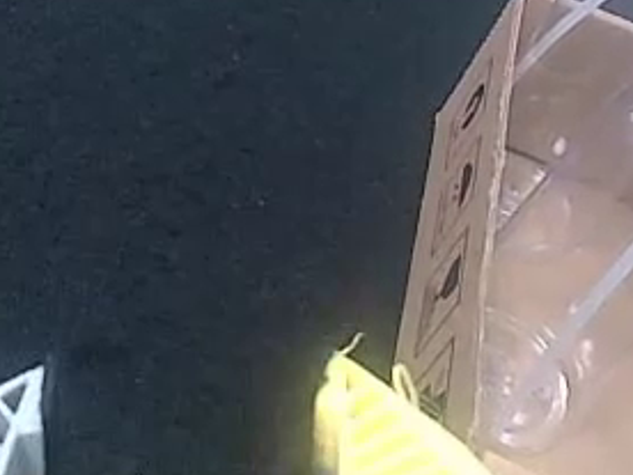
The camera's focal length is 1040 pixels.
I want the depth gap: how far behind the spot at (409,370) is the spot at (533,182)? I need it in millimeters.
64 millimeters

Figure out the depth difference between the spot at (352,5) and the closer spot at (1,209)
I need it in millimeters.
93 millimeters

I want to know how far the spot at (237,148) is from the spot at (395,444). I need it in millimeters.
168 millimeters

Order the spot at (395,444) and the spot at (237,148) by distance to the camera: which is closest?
the spot at (395,444)

